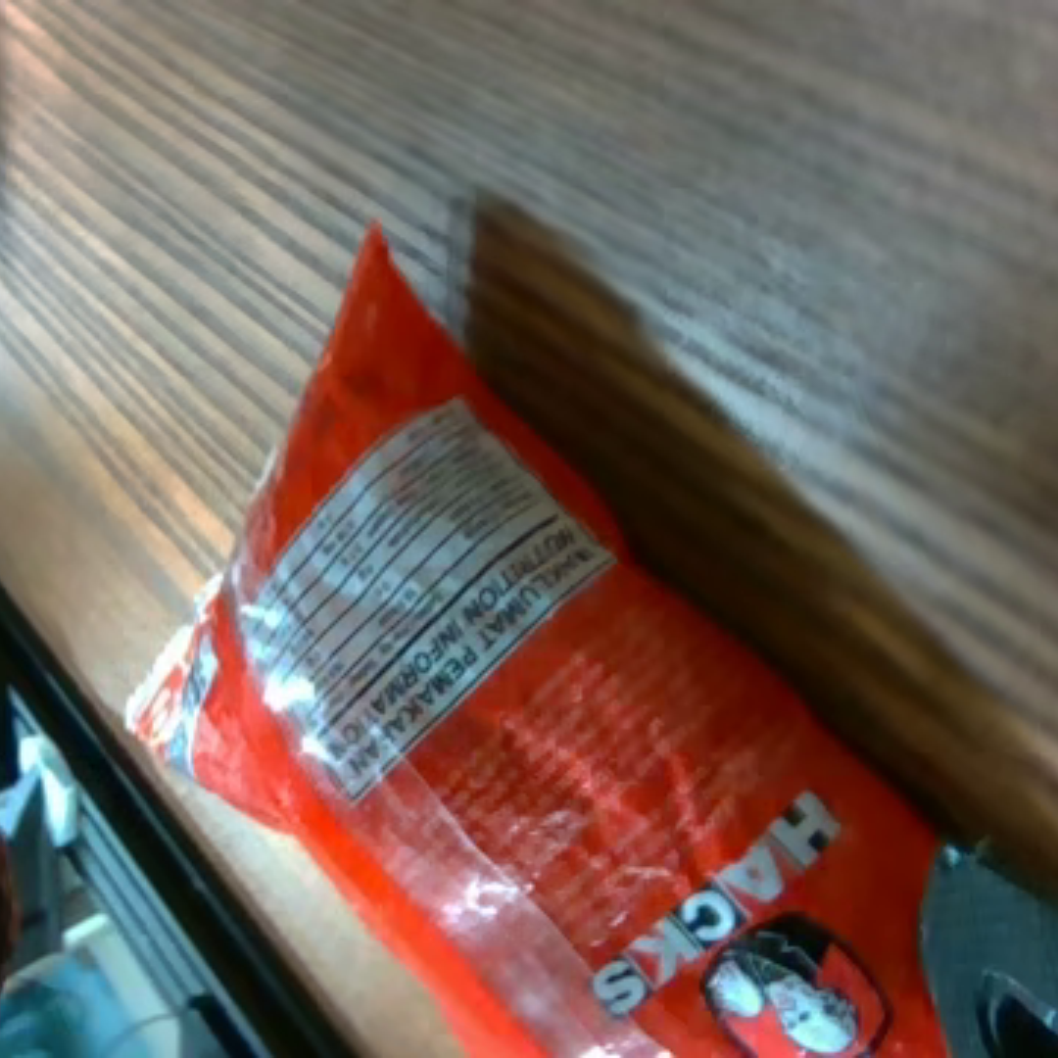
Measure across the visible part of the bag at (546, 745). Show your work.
True span ≈ 5.7 cm
Endpoints: (363, 915), (696, 608)
Span in pixels = √((696 − 363)² + (915 − 608)²) = 453 px
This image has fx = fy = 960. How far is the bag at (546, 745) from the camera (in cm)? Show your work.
Distance from the camera = focal length × true span / span in pixels = 960 × 5.7 / 453 = 12.1 cm
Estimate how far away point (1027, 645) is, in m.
0.097
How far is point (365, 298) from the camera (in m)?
0.131
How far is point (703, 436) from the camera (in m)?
0.118
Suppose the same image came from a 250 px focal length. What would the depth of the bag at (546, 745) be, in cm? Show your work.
Distance from the camera = focal length × true span / span in pixels = 250 × 5.7 / 453 = 3.1 cm
